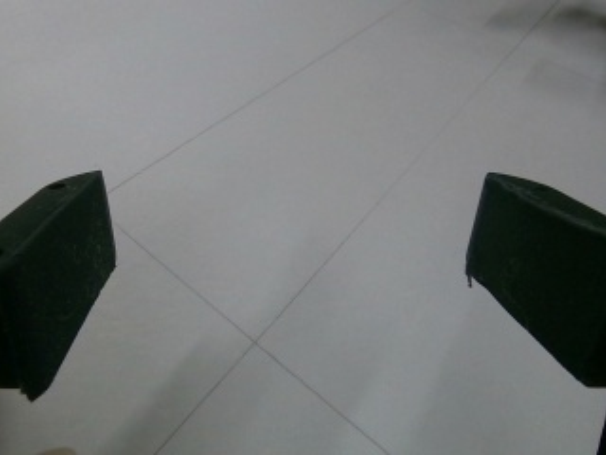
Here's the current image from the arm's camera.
Prompt: In terms of depth, which comes first from the camera: the spot at pixel (389, 218) or the spot at pixel (283, 345)?
Response: the spot at pixel (283, 345)

Prompt: How far off is the spot at pixel (48, 433) from whoever took this picture? [millimeters]
Response: 111 mm

Prompt: More than 200 mm between the camera and the spot at pixel (252, 359)? (yes/no)
Response: no

Prompt: camera distance: the spot at pixel (387, 126) less than the spot at pixel (324, 245)? (yes/no)
Response: no

Prompt: Is the spot at pixel (57, 156) more distant from the camera than 100 mm? (yes/no)
Response: yes

Prompt: How far off is the spot at pixel (57, 156) from the spot at pixel (324, 245)? [millimeters]
Response: 127 mm

